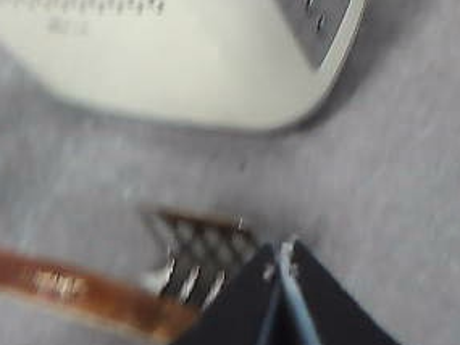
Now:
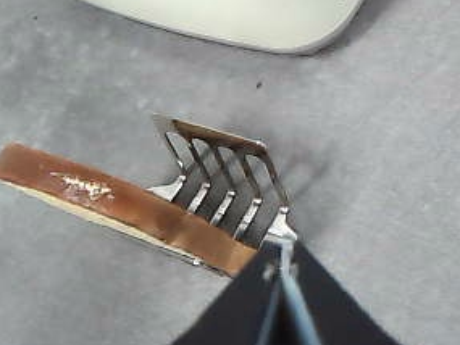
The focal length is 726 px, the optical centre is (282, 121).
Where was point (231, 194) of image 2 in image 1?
[221, 277]
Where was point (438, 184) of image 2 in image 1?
[431, 252]
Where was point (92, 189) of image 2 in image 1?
[65, 285]
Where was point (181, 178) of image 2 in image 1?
[170, 263]
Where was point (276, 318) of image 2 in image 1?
on the gripper
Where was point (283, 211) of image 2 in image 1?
hidden
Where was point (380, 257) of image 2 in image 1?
hidden
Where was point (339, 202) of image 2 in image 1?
hidden
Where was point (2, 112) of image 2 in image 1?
out of view
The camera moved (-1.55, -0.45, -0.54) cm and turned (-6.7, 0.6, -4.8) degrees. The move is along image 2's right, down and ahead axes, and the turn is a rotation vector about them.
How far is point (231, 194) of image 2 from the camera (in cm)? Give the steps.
Same point in image 1: (221, 277)
Lens distortion: small
With the camera's turn undone = (221, 277) rotated by (6.7, -0.6, 4.8) degrees = (205, 184)
Parallax in x = 205 - 231 = -26 px
Pixels from centre = 205 - 282 = -77 px
Depth = (focal length * move right - pixels from centre * move ahead) / parallax = (726 * (-1.55) - (-77) * (-0.54)) / (-26) = (-1125.3 - 41.58) / (-26) = -1166.88 / (-26) = 44.9 cm
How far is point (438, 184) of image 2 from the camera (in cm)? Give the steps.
Same point in image 1: (431, 252)
Lens distortion: small
With the camera's turn undone = (431, 252) rotated by (6.7, -0.6, 4.8) degrees = (413, 177)
Parallax in x = 413 - 438 = -25 px
Pixels from centre = 413 - 282 = 131 px
Depth = (focal length * move right - pixels from centre * move ahead) / parallax = (726 * (-1.55) - 131 * (-0.54)) / (-25) = (-1125.3 - (-70.74)) / (-25) = -1054.56 / (-25) = 42.2 cm
